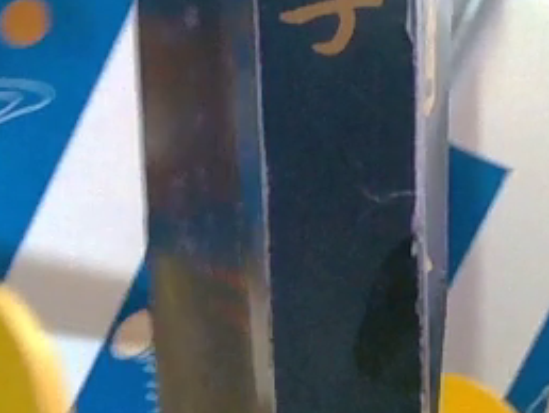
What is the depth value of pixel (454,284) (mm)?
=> 902 mm.
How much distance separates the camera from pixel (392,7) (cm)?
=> 6.3 cm.
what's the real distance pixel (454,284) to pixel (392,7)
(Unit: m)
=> 0.866 m.
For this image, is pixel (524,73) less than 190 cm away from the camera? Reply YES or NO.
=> YES.
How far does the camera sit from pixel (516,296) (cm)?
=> 85.9 cm.
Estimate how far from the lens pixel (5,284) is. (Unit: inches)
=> 26.4 in.
